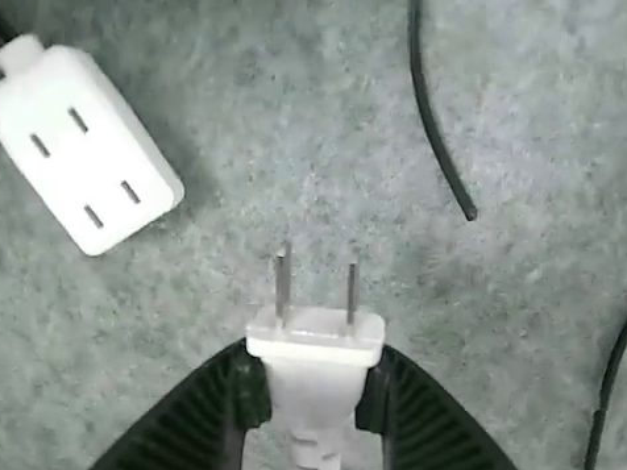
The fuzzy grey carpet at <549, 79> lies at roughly 18.4 centimetres from the camera.
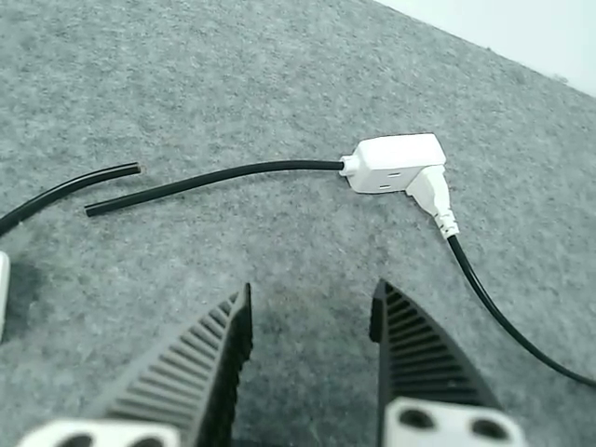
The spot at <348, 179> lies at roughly 20.5 centimetres from the camera.
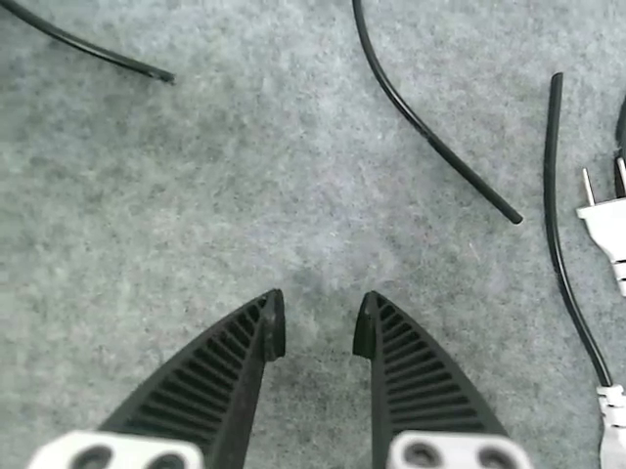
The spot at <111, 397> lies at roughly 13.1 centimetres from the camera.
